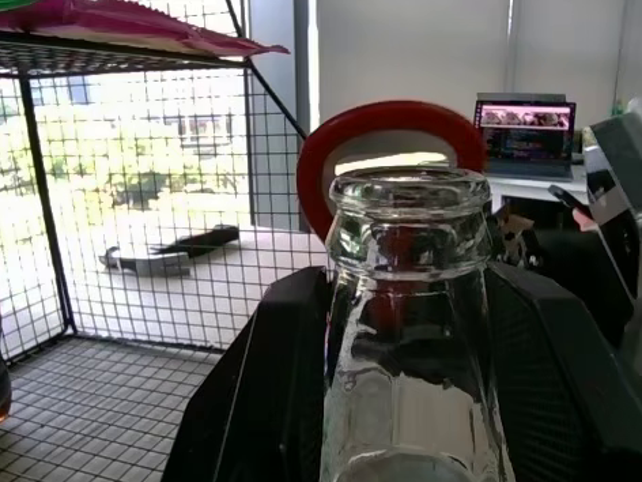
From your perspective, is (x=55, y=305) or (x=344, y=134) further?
(x=55, y=305)

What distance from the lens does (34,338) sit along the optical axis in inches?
16.80

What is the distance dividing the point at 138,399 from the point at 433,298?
30.2cm

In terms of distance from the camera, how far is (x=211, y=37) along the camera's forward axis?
263mm

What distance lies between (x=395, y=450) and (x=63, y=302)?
0.404m

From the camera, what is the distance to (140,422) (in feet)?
1.047

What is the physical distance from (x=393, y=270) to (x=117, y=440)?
271 millimetres

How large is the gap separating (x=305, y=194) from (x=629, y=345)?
98mm

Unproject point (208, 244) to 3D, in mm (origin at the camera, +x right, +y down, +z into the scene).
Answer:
(-137, 4, 673)

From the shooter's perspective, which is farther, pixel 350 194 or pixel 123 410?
pixel 123 410

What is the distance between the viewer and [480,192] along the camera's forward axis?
0.090 m

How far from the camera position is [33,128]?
0.403 m

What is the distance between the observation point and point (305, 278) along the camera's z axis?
10.1 centimetres

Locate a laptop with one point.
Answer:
[522, 138]

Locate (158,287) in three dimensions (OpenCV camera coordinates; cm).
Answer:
(-16.1, 4.7, 54.3)

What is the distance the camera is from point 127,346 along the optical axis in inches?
16.52

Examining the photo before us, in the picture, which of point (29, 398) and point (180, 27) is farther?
point (29, 398)

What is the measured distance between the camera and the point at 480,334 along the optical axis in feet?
0.297
